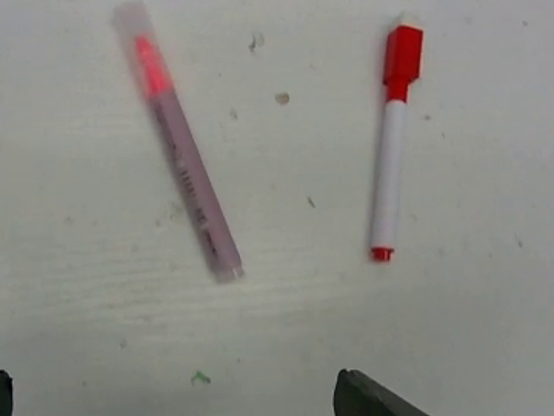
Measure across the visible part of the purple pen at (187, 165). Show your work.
Actual span ≈ 12.3 cm
Endpoints: (125, 3), (230, 278)
Span in the image = √((230 - 125)² + (278 - 3)²) = 294 px
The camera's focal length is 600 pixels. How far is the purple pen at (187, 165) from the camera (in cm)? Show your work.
Distance = focal length · actual span / span in the image = 600 · 12.3 / 294 = 25.1 cm
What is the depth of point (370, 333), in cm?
26.1
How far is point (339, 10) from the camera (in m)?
0.273
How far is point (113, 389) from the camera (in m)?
0.234
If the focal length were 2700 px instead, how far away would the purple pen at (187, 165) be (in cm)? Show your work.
Distance = focal length · actual span / span in the image = 2700 · 12.3 / 294 = 113.0 cm
